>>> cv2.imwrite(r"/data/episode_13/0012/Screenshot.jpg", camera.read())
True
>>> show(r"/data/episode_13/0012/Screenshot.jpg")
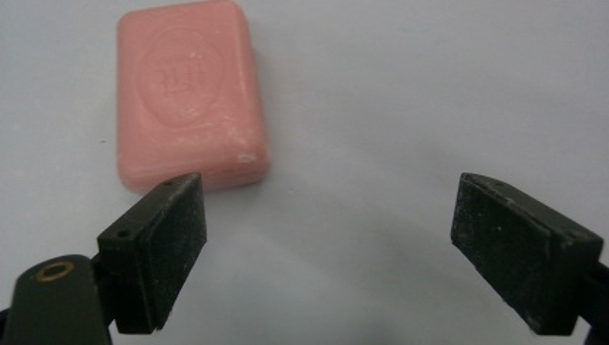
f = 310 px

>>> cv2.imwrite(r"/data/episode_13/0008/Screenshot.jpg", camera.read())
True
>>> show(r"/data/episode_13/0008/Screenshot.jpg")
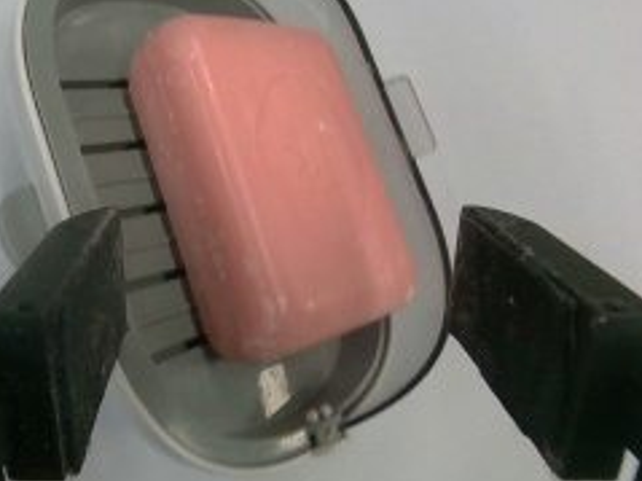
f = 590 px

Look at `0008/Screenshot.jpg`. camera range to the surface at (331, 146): 5.3 inches
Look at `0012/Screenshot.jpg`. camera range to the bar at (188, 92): 4.4 inches
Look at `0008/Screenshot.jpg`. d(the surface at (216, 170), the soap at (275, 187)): 0.5 inches
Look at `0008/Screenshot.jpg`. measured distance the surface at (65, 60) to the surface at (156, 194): 1.5 inches
